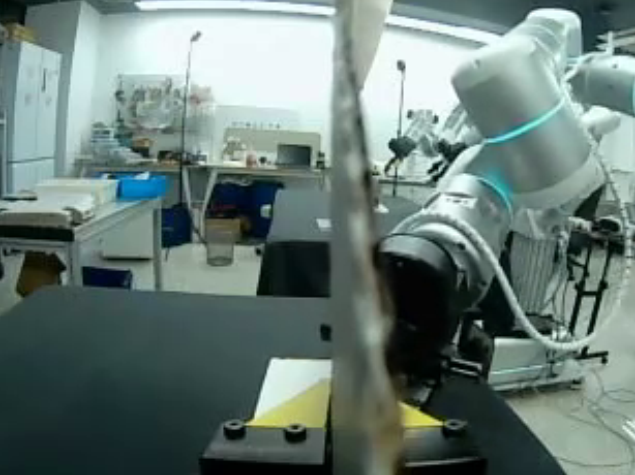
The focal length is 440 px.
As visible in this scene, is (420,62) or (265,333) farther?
(420,62)

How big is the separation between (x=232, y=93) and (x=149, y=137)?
991 millimetres

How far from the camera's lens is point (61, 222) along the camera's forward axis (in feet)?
3.928

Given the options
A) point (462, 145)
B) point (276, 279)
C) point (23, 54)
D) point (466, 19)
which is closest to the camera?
point (276, 279)

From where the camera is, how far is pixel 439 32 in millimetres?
4221

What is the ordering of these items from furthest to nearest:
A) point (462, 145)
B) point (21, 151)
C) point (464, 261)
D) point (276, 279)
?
point (21, 151)
point (462, 145)
point (276, 279)
point (464, 261)

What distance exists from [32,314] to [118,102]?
431.8 cm

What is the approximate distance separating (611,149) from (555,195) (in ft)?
15.676

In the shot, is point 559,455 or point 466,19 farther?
point 466,19

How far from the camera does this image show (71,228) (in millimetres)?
1203

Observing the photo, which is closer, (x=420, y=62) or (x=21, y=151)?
(x=21, y=151)

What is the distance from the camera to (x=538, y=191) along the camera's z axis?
0.428 meters

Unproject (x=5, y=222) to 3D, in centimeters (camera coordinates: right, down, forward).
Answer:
(-103.4, -4.7, 116.8)

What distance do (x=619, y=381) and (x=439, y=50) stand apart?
3781mm

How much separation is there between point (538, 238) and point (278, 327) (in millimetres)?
1587

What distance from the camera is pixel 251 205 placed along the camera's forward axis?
412.2cm

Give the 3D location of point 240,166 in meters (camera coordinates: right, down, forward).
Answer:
(-0.738, -0.683, 4.108)

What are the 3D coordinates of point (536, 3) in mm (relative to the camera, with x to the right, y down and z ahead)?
(2517, -2745, 4062)

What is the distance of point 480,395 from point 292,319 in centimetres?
31.8

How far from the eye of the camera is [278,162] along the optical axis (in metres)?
4.214

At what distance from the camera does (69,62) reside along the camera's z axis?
3.554m

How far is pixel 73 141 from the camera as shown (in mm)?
3860

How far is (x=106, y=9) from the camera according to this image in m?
3.917
